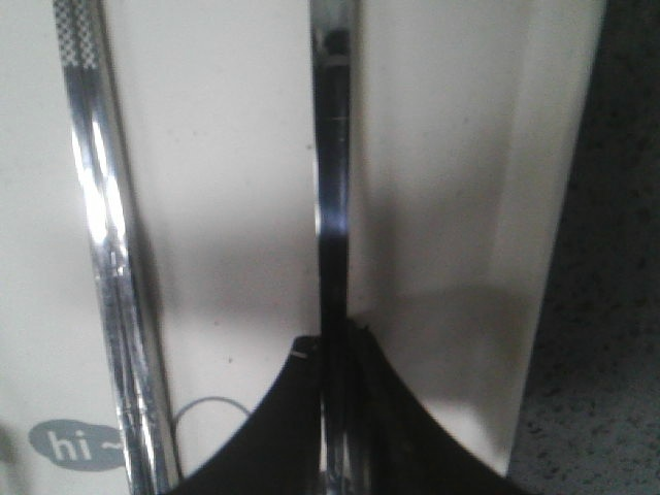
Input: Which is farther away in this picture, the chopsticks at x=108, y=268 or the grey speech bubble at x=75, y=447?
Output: grey speech bubble
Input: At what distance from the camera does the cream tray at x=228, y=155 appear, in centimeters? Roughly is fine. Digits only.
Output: 11
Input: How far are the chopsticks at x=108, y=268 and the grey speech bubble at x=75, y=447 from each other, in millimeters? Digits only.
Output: 59
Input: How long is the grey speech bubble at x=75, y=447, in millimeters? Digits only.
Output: 28
